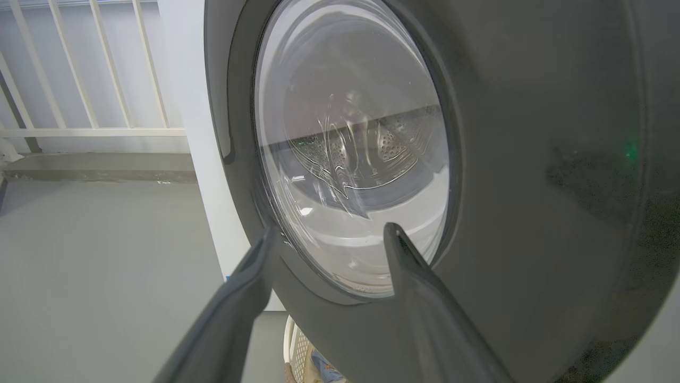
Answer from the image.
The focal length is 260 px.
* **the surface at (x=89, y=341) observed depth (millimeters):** 527
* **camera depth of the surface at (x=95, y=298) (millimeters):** 625
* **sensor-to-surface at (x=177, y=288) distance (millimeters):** 669
